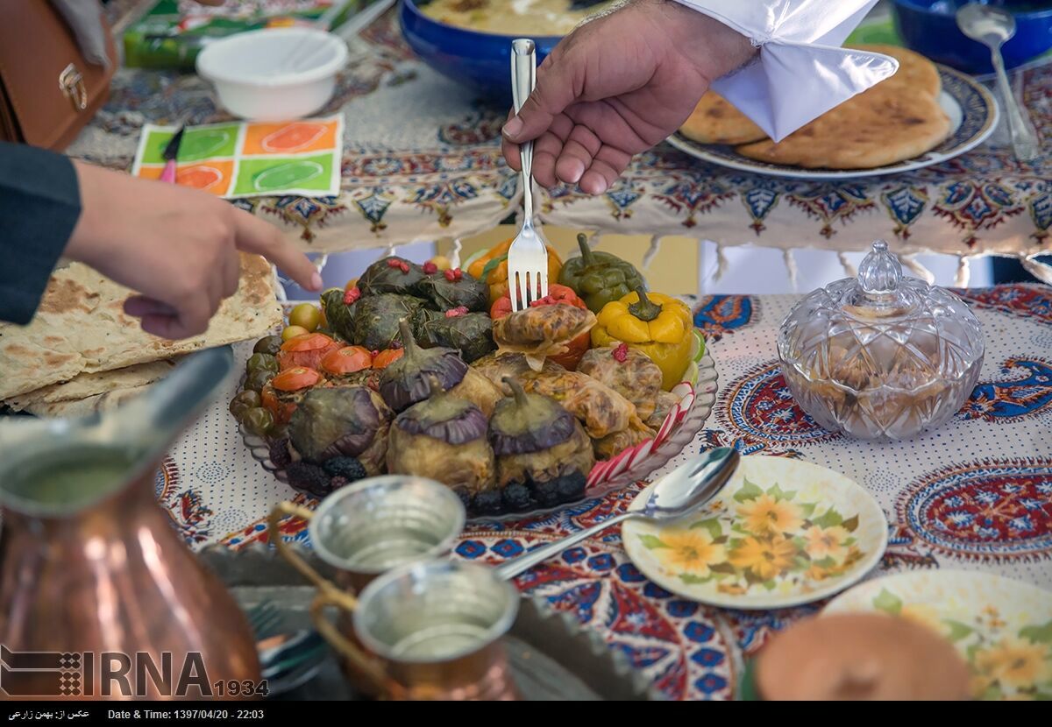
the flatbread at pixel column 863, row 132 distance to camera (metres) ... 1.482
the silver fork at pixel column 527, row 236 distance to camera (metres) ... 1.221
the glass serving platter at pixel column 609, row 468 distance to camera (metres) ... 1.048
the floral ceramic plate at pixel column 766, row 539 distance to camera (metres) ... 1.008
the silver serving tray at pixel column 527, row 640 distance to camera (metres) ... 0.909
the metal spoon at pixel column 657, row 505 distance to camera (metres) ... 1.023
